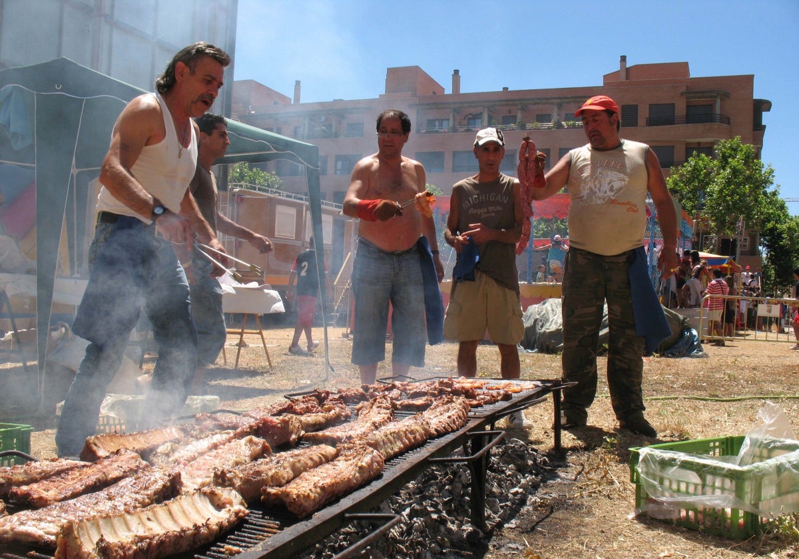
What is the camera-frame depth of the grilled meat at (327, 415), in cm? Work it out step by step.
Edges: (301, 426), (346, 406)
Physical size across the line of sight ≈ 22.2 cm
Apparent size = √((346 − 301)² + (426 − 406)²) = 49 px
Focal length ≈ 600 px
Depth = focal length × physical size ÷ apparent size = 600 × 22.2 ÷ 49 = 271.8 cm
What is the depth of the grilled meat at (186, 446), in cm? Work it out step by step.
Edges: (149, 458), (233, 437)
Physical size across the line of sight ≈ 30.4 cm
Apparent size = √((233 − 149)² + (458 − 437)²) = 87 px
Depth = focal length × physical size ÷ apparent size = 600 × 30.4 ÷ 87 = 209.7 cm
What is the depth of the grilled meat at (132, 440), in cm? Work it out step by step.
Edges: (83, 444), (198, 429)
Physical size across the line of sight ≈ 41.0 cm
Apparent size = √((198 − 83)² + (444 − 429)²) = 116 px
Depth = focal length × physical size ÷ apparent size = 600 × 41.0 ÷ 116 = 212.1 cm
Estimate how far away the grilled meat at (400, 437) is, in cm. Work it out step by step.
Edges: (371, 447), (427, 422)
Physical size across the line of sight ≈ 23.0 cm
Apparent size = √((427 − 371)² + (447 − 422)²) = 61 px
Depth = focal length × physical size ÷ apparent size = 600 × 23.0 ÷ 61 = 226.2 cm
